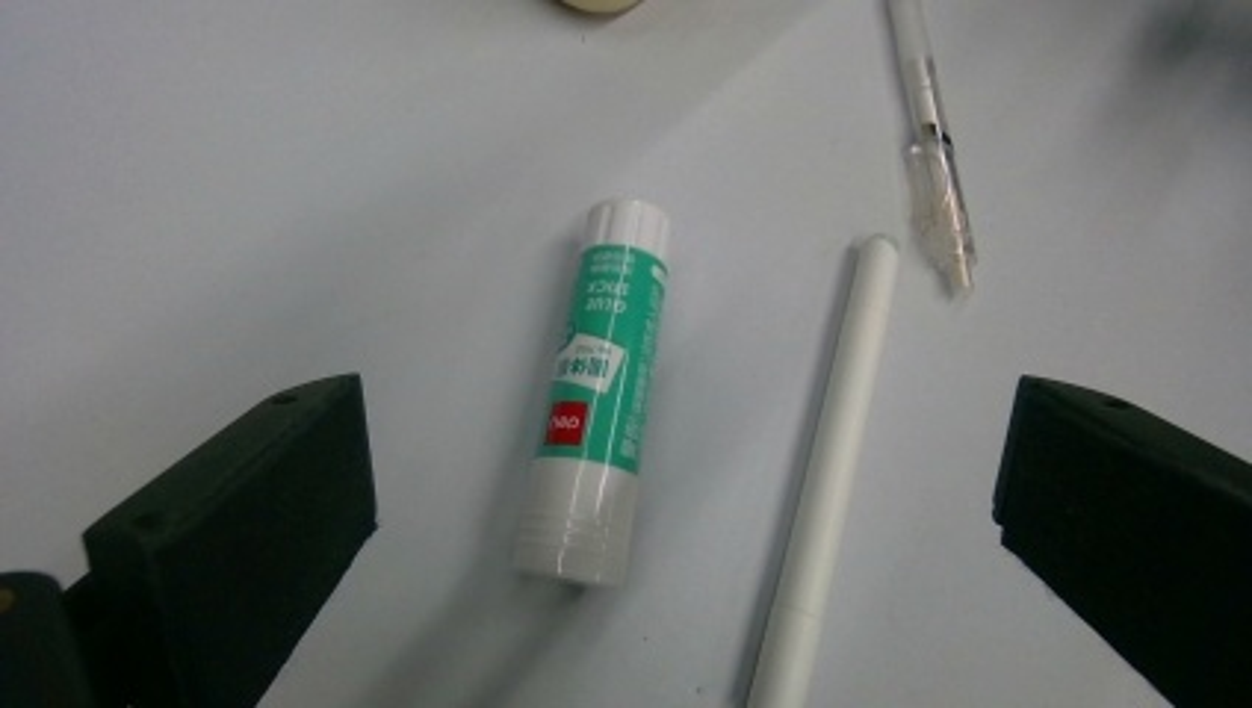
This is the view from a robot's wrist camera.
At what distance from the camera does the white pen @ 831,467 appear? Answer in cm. I'd say 17.7 cm.
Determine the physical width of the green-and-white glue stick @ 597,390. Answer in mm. I'd estimate 23 mm.
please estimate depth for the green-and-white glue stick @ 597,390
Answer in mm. That's 154 mm.
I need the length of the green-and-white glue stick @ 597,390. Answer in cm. Around 9.7 cm, longest side.
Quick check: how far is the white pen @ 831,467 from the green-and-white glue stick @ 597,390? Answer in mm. It's about 71 mm.
